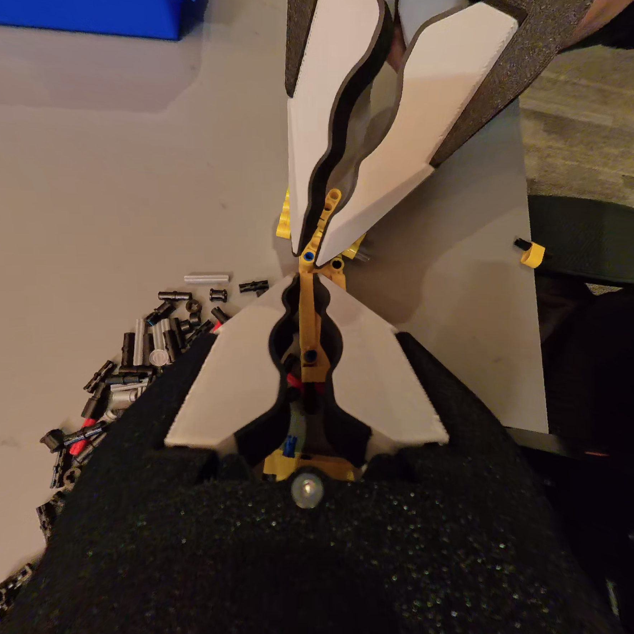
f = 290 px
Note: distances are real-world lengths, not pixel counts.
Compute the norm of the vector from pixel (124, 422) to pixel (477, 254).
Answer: 7.7 inches
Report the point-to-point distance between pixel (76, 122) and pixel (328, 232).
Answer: 7.0 inches
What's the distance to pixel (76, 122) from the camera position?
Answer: 6.6 inches
